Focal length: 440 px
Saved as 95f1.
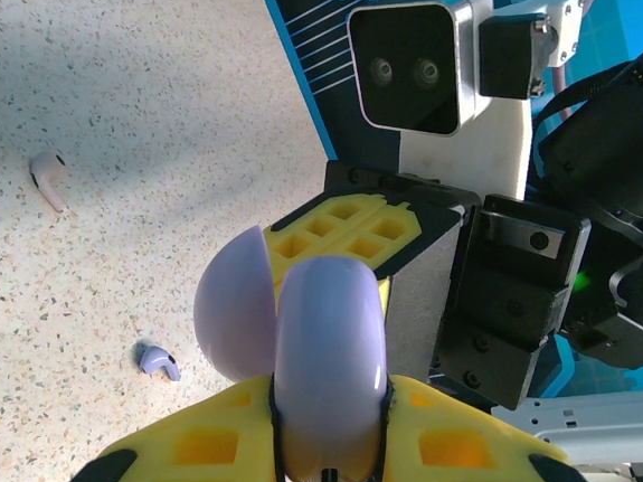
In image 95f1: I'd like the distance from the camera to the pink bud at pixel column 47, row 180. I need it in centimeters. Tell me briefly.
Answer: Approximately 23.2 cm.
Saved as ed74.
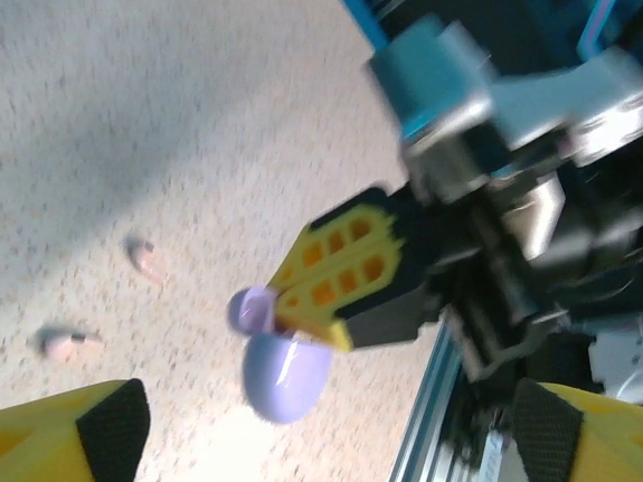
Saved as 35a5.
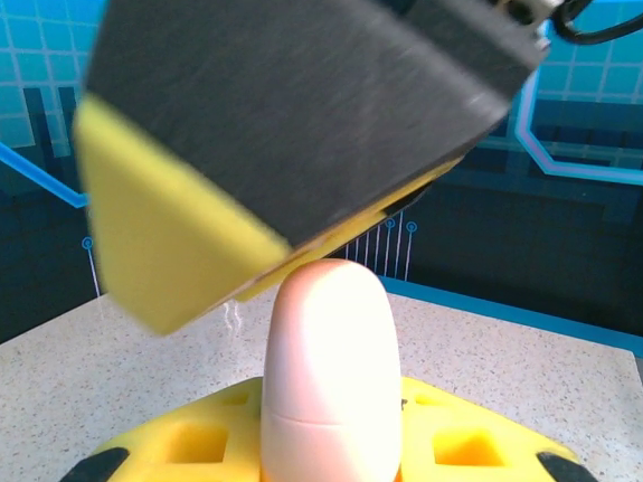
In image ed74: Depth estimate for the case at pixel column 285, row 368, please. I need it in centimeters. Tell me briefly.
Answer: Depth: 15.2 cm.
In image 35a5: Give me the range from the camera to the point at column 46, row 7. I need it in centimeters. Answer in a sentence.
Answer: The camera is 51.8 cm from the point at column 46, row 7.
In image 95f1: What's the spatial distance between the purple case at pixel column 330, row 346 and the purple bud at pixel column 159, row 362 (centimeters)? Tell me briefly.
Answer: Roughly 22.0 cm in a straight line.
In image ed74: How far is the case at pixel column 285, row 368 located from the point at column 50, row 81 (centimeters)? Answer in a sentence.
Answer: It's about 26.6 cm.
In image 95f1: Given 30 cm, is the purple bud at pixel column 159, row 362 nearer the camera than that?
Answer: yes
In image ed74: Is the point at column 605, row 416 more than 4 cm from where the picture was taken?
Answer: yes
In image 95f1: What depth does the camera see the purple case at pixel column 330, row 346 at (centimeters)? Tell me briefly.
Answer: 7.2 cm.
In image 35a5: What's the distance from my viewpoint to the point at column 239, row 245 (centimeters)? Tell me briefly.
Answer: Approximately 5.6 cm.
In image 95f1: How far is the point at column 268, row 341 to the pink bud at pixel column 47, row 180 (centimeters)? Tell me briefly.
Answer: Around 19.3 cm.
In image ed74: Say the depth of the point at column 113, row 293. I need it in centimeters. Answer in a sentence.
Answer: Its depth is about 28.2 cm.
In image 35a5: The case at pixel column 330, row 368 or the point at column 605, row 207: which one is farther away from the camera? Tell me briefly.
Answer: Probably the point at column 605, row 207.
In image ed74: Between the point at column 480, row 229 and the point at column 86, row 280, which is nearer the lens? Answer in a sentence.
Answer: That's the point at column 480, row 229.
